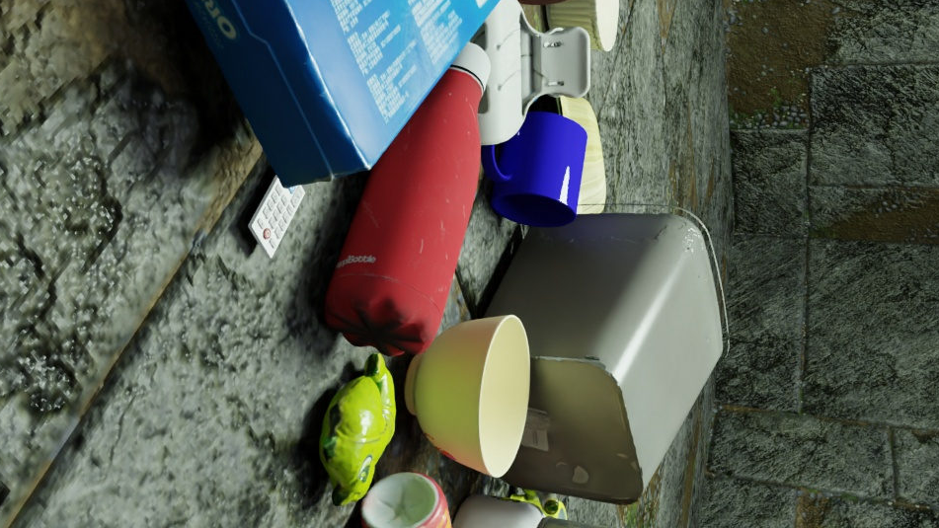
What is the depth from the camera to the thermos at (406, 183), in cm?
61.5
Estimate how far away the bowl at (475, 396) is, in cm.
68.8
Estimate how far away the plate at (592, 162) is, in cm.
98.8
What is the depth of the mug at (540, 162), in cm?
84.6
